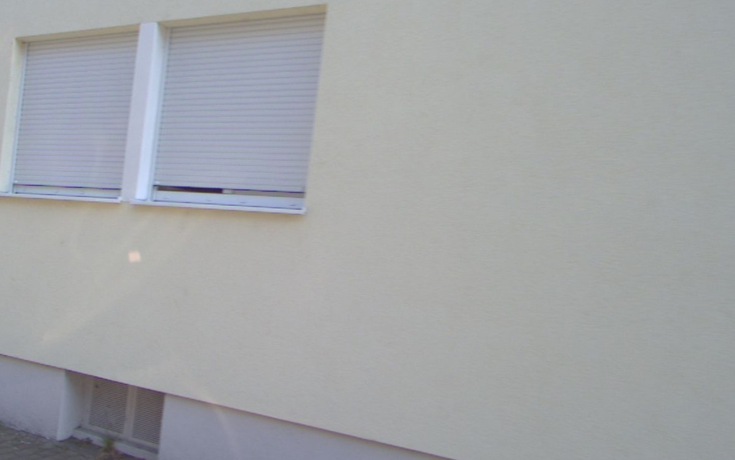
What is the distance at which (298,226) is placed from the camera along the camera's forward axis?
13.7 feet

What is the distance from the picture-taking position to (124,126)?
16.0ft

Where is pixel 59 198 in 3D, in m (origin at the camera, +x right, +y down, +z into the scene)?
(-2.53, -0.26, 5.12)

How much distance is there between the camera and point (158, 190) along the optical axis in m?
4.72

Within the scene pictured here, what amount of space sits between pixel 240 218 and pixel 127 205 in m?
0.97

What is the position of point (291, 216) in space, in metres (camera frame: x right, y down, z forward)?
(-0.50, -0.08, 4.15)

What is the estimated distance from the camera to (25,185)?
17.1ft

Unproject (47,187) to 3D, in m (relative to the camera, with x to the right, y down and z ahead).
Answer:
(-2.62, -0.35, 5.09)

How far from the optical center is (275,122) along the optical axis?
444cm

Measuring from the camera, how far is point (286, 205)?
436 cm

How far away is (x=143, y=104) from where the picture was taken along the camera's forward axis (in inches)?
185

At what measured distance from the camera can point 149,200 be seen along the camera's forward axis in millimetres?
4721

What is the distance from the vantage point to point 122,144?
4.86m
